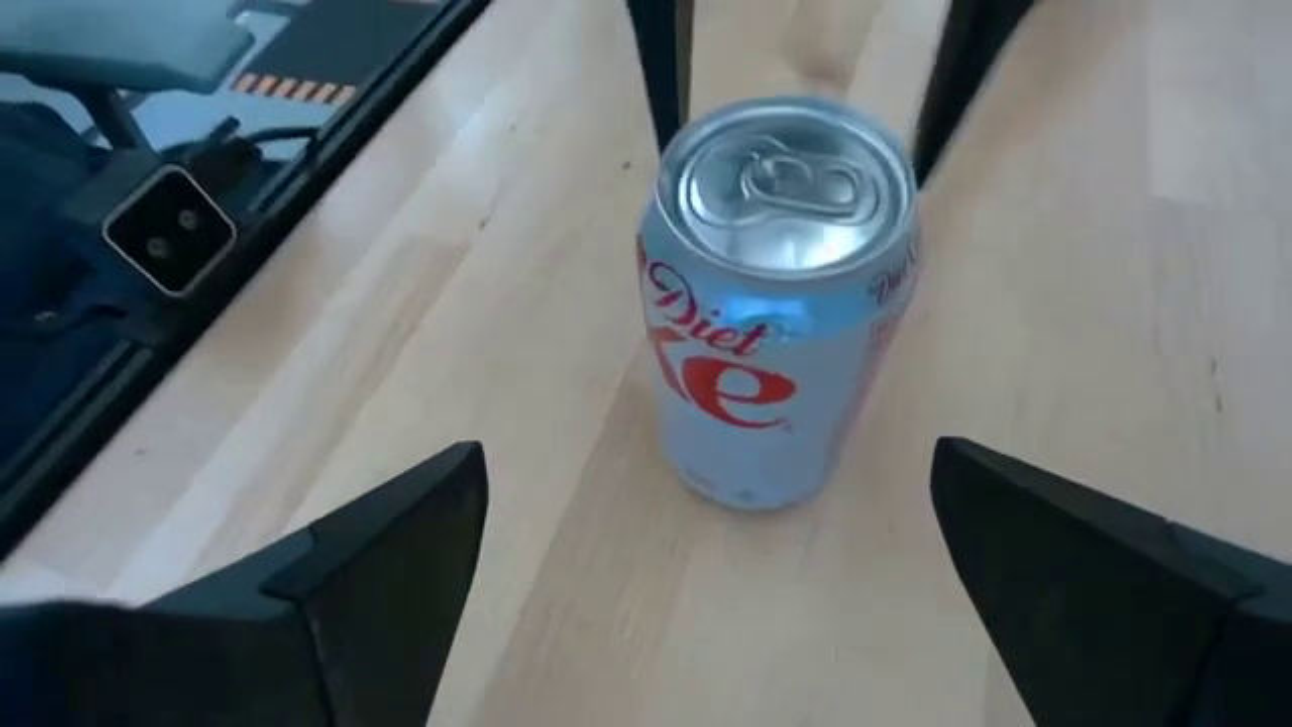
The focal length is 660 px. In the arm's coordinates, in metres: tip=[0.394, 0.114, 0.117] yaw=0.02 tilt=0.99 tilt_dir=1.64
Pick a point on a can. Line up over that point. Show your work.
Can: at (778, 303)
Spot straight below the gripper: (705, 640)
Offset right in the image ~ 0.017 m
Offset up in the image ~ 0.037 m
Image right, in the arm's axes = (cos(yaw), sin(yaw)) = (cos(0.02), sin(0.02)) = (1.000, 0.020)
Image up, in the arm's axes = (-sin(yaw), cos(yaw)) = (-0.020, 1.000)
Move = offset right * image right + offset up * image up = 0.017 * (1.000, 0.020) + 0.037 * (-0.020, 1.000) = (0.016, 0.037) m
Target = tip + move = (0.394, 0.114) + (0.016, 0.037) = (0.410, 0.151) m
Distance to move = sqrt(0.016**2 + 0.037**2) = 0.040 m
Lined up before moving (within 0.02 m)? 0.040 >= 0.02, so no
